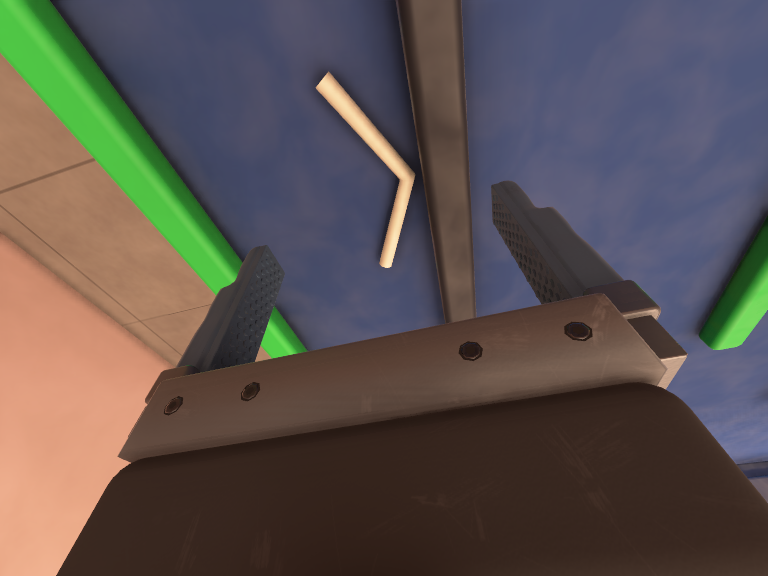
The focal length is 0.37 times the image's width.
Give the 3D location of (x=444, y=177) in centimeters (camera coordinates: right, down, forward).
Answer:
(3.4, -6.2, 17.0)

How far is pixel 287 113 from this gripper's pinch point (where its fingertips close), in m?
0.085

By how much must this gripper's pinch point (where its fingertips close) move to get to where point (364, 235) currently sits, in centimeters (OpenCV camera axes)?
(-1.1, -1.0, 6.7)

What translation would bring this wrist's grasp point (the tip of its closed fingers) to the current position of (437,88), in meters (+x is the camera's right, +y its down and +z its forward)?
(0.028, -0.066, -0.010)

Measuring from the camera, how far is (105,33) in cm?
14.2

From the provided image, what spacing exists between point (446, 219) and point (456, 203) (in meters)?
0.011

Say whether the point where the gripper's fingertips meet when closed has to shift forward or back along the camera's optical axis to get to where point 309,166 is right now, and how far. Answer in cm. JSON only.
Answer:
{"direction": "forward", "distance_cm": 3.3}

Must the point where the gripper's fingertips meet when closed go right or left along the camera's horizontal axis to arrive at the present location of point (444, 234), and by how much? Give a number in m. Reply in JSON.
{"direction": "right", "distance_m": 0.042}

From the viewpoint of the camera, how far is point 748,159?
19.0cm

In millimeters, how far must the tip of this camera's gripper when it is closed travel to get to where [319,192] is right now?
68

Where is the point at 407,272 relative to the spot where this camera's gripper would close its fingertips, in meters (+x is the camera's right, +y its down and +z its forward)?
(0.022, 0.015, 0.090)

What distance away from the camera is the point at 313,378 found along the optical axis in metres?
0.068

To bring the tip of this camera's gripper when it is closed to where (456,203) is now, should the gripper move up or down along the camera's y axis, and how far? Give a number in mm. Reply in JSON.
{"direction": "up", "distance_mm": 23}

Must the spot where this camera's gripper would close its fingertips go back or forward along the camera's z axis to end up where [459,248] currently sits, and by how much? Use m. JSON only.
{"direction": "forward", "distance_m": 0.050}

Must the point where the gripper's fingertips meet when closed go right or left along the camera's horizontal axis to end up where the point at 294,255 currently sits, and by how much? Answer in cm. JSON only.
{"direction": "left", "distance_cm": 6.4}

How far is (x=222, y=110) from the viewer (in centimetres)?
16.5

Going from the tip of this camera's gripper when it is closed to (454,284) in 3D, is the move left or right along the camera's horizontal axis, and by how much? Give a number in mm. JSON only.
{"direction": "right", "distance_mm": 55}

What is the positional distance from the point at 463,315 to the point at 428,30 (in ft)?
0.594

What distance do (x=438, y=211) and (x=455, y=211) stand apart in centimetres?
1.0

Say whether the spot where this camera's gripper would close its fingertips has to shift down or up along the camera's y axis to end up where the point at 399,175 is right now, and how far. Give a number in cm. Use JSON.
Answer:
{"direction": "up", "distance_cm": 4.0}
